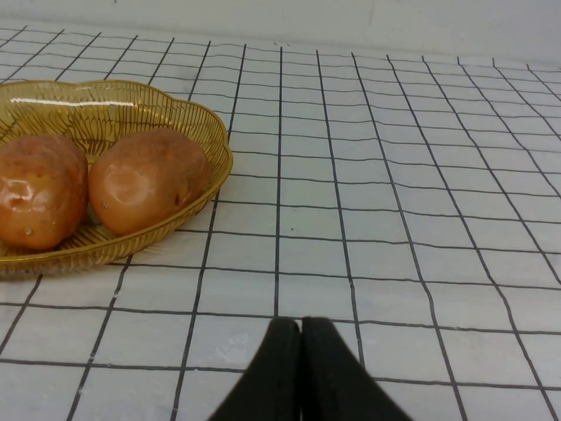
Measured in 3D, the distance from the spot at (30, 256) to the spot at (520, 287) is 310 mm.
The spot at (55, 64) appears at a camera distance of 615 mm.
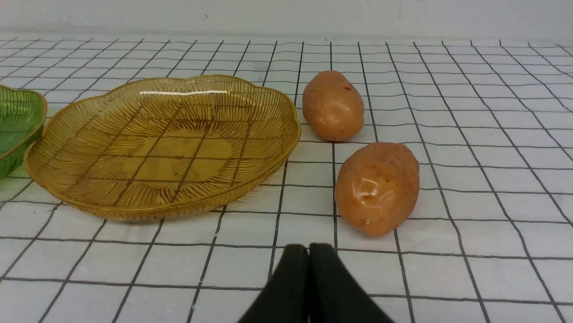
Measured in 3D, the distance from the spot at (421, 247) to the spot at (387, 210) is 50 mm.
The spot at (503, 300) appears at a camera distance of 281 mm.
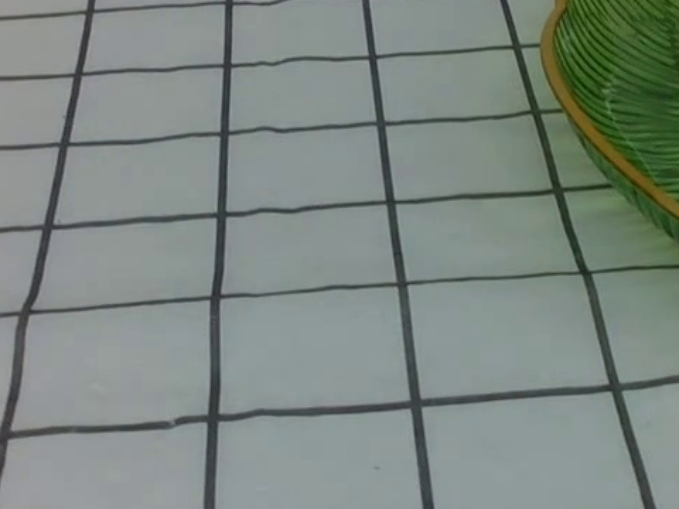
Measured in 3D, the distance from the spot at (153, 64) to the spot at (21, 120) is 46 mm.
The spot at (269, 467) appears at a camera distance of 284 mm.
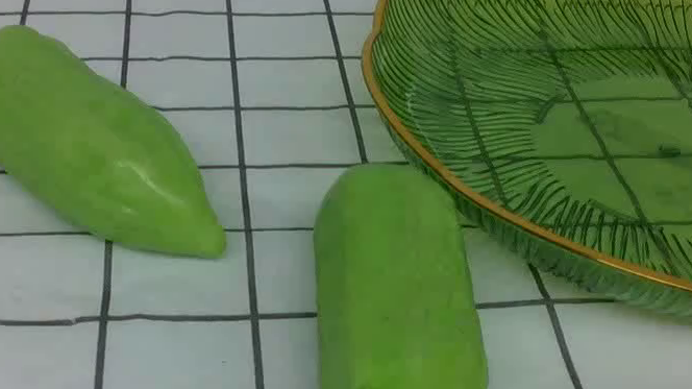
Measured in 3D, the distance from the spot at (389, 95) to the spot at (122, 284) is 124 mm.
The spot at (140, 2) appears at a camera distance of 437 mm.
